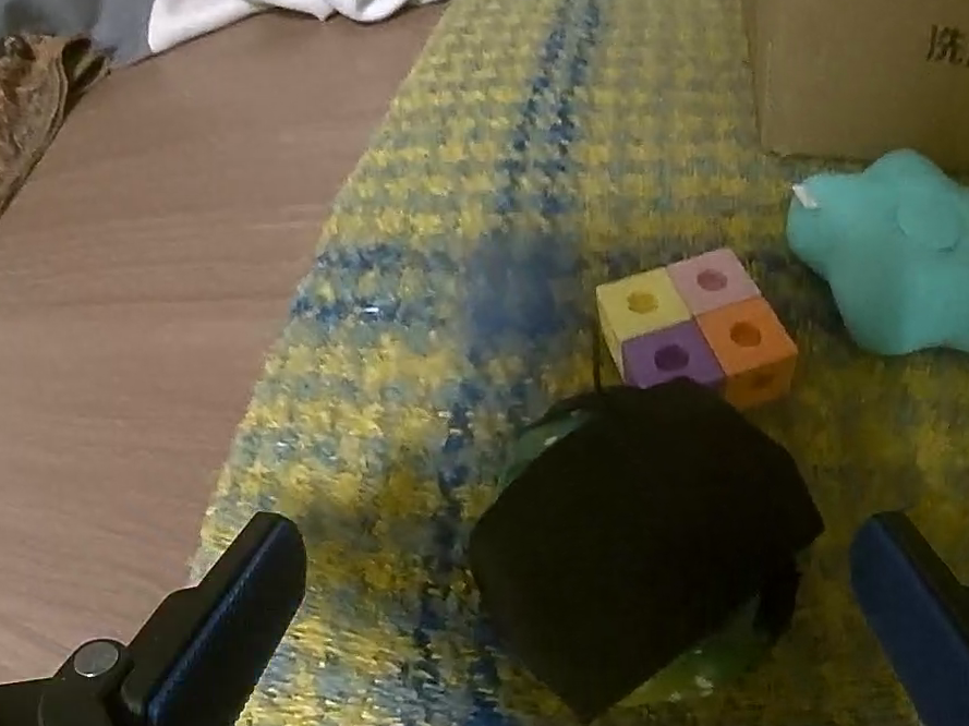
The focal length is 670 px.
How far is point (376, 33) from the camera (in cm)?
35.8
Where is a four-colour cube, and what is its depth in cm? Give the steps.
Location: (697, 317)
Endpoints: (615, 363), (776, 316)
Apparent size = sqrt((776 - 615)^2 + (363 - 316)^2) = 168 px
Actual size: about 4.3 cm
Distance from the camera = focal length * actual size / apparent size = 670 * 4.3 / 168 = 17.1 cm
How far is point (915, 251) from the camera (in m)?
0.168
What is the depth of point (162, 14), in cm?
40.9
